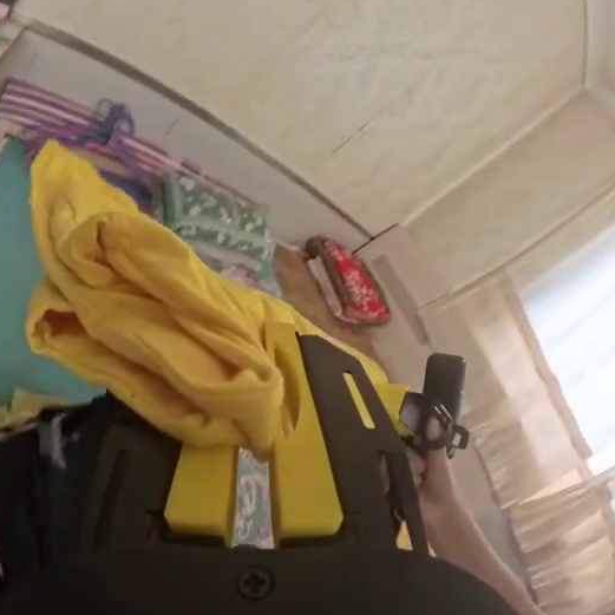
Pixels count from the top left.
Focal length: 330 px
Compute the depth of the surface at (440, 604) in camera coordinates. Roughly 4.2 cm.
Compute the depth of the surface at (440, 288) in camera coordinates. Roughly 155.1 cm.
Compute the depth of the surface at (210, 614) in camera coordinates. Roughly 3.7 cm.
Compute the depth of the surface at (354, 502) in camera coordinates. Roughly 6.4 cm.
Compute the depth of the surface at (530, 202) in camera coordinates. Roughly 138.9 cm.
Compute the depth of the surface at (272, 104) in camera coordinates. Roughly 81.8 cm.
